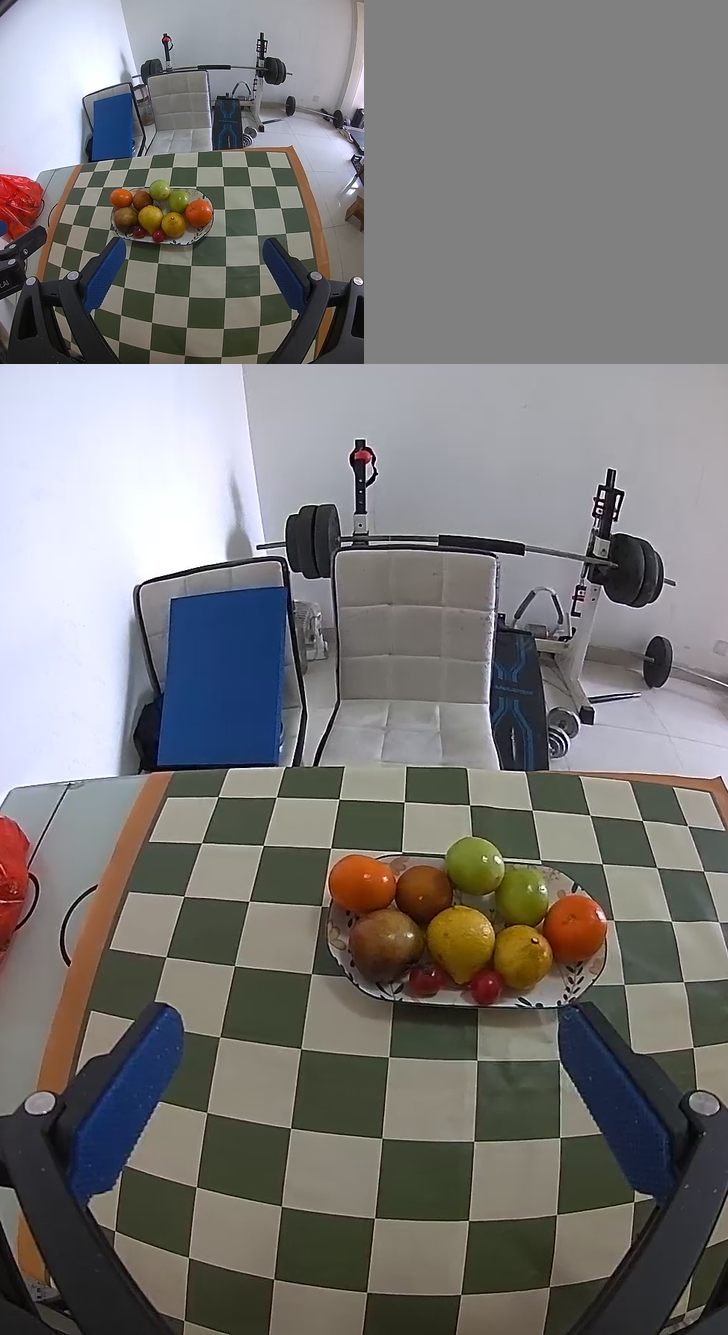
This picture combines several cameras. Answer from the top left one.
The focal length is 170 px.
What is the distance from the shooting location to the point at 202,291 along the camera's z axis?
31.8 centimetres

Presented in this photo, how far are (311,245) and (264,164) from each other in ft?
0.949

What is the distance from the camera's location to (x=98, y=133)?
1.022 metres

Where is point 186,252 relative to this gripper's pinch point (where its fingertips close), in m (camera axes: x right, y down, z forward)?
(0.000, 0.120, 0.254)

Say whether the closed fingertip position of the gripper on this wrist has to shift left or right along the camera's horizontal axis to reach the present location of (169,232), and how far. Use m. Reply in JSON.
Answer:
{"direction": "left", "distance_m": 0.039}

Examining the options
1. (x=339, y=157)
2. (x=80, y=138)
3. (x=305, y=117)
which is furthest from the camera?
(x=305, y=117)

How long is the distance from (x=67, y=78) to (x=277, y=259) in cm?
131.8

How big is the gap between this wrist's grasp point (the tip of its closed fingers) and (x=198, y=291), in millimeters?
275

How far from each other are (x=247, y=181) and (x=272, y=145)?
4.418 feet

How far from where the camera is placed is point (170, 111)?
3.611 ft

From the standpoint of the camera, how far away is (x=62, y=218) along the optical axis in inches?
19.50

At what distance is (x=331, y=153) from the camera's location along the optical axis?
55.06 inches

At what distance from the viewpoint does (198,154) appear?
1.869ft

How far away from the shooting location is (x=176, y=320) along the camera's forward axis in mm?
282

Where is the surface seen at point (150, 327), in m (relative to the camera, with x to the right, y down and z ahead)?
(-0.077, 0.318, 0.277)

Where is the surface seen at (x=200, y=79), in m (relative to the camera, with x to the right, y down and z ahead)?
(0.102, -0.622, 0.911)

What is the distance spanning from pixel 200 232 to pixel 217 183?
0.538ft

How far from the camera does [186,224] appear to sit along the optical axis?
1.374 ft

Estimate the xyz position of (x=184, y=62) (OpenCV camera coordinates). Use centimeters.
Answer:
(0.9, -141.1, 168.0)

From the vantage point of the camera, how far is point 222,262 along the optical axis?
35.2cm

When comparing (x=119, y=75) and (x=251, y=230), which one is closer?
(x=251, y=230)

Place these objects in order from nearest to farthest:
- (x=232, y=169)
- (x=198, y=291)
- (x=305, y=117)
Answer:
1. (x=198, y=291)
2. (x=232, y=169)
3. (x=305, y=117)

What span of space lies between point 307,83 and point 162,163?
2404mm

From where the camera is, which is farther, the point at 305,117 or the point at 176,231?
the point at 305,117

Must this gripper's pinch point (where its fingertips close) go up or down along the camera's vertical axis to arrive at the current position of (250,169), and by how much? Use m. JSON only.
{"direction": "up", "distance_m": 0.083}

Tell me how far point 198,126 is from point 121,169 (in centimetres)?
72.8
